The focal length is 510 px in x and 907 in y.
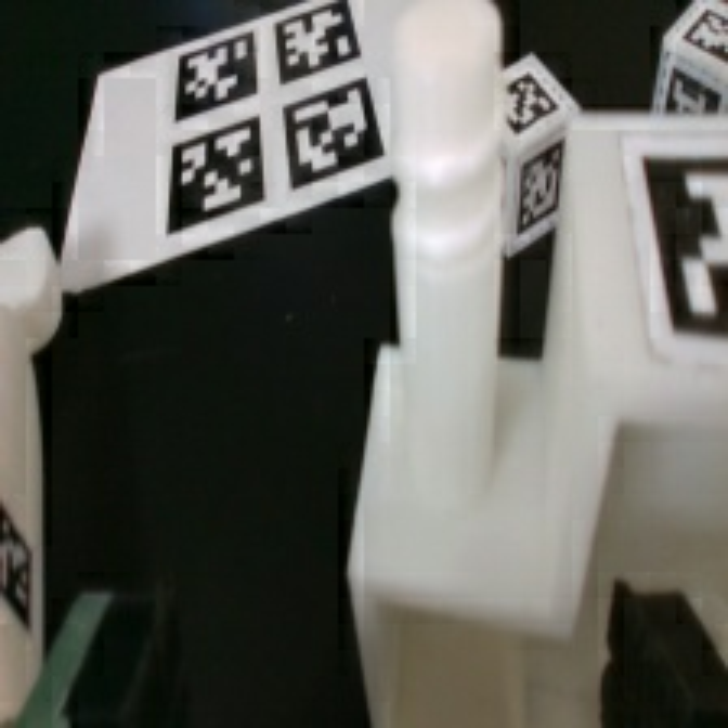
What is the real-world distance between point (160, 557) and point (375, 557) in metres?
0.117

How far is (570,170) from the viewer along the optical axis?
0.224 ft

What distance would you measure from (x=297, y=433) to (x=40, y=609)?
0.088 metres

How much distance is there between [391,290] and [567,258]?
145mm

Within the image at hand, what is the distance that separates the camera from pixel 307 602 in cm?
15.8

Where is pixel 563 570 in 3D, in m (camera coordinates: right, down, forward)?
(0.027, 0.016, 0.071)

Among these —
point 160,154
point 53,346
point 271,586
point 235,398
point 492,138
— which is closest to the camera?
point 492,138

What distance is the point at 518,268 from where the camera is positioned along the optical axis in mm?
207

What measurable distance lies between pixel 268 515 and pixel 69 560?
0.224 ft

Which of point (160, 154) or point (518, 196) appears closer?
point (518, 196)

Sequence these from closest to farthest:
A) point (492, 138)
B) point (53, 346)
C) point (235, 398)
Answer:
point (492, 138)
point (235, 398)
point (53, 346)

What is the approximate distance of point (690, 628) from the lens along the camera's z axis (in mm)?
74

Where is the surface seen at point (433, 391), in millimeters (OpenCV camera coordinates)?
(9, 3, 73)

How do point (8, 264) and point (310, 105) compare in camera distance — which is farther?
point (310, 105)

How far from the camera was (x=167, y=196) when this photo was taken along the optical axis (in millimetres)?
259

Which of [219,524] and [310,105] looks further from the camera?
[310,105]

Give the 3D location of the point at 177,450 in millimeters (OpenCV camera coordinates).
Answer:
(-71, 19, 189)

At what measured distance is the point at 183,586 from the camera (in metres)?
0.166

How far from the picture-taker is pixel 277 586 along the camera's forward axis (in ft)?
0.530

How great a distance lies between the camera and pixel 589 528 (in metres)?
0.064

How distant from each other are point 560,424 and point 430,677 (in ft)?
0.143

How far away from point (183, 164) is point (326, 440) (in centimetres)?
14.0

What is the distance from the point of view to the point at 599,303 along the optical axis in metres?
0.057
